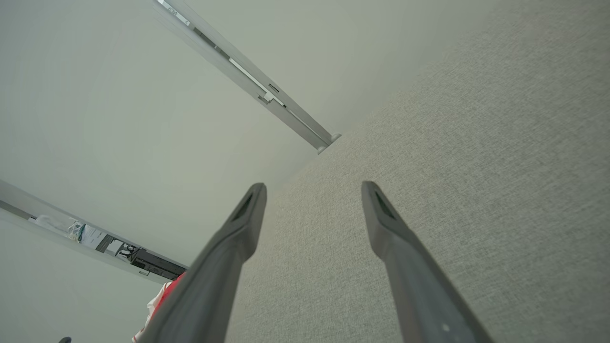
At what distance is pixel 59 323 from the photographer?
2.280ft

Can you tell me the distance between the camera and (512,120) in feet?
0.647

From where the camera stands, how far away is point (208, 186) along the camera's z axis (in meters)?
0.938

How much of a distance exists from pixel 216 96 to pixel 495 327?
2.551 ft

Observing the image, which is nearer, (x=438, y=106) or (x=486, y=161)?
(x=486, y=161)

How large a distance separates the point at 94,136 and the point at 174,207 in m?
0.391

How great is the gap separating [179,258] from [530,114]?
4.694ft

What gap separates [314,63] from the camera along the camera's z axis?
666 millimetres

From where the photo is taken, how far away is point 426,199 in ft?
0.710

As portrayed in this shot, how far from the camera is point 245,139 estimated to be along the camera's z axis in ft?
2.666

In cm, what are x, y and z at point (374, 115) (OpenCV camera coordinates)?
(11.9, -9.7, 40.4)

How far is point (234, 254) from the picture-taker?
7.7 centimetres

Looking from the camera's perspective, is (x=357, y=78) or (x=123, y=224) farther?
(x=123, y=224)

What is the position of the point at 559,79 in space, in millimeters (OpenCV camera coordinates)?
(212, -77, 185)

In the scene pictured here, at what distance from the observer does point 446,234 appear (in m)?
0.186

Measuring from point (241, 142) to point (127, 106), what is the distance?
0.378 m

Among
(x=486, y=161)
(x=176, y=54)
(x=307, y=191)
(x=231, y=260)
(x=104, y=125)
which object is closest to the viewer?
(x=231, y=260)

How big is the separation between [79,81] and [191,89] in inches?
14.08

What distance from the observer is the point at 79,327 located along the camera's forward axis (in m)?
0.724

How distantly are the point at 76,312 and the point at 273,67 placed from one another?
1.020 m

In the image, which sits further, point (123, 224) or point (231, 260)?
point (123, 224)

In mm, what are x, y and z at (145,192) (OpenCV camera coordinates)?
(-660, 88, 960)

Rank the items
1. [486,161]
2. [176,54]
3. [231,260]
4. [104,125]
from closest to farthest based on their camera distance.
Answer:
[231,260] < [486,161] < [176,54] < [104,125]
